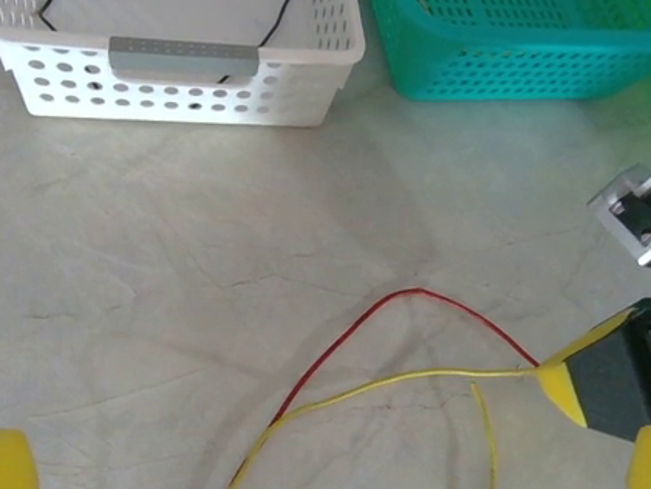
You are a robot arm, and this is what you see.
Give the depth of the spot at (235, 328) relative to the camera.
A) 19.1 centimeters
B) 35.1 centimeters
B)
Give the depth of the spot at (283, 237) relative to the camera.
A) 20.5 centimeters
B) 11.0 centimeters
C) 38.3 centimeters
C)
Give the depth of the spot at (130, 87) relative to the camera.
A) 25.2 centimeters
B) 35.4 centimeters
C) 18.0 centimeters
B)
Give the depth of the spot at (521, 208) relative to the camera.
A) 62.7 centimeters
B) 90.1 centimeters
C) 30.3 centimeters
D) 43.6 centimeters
D)
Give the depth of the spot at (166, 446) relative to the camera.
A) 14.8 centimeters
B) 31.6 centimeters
B)
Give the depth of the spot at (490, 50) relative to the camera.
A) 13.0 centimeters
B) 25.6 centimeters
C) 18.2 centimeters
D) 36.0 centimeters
D)
